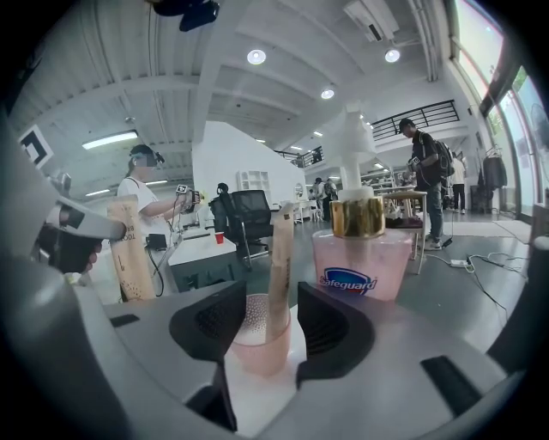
what is distance of the spot at pixel (278, 168) to the camera
438 cm
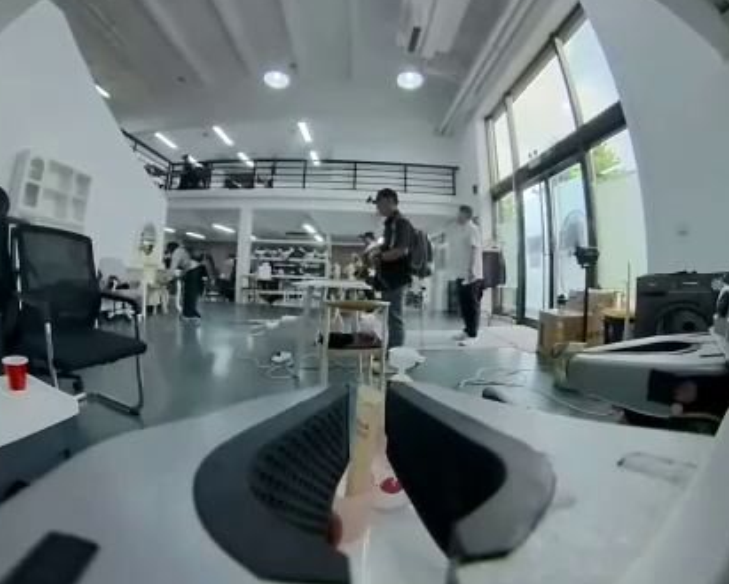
what is distance of the spot at pixel (369, 121) to the camera
562 cm
